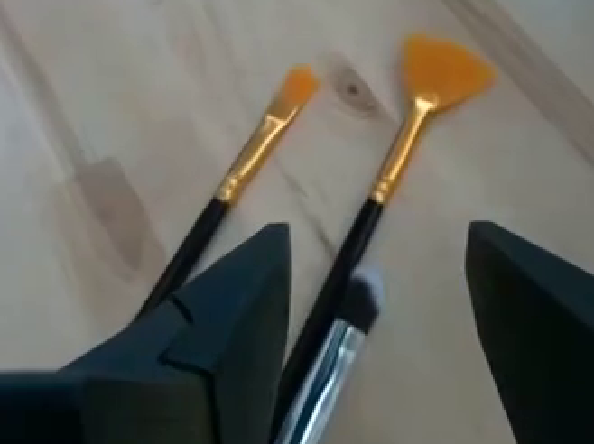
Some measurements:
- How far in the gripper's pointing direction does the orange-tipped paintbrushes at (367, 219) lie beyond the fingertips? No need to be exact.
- 1 in.
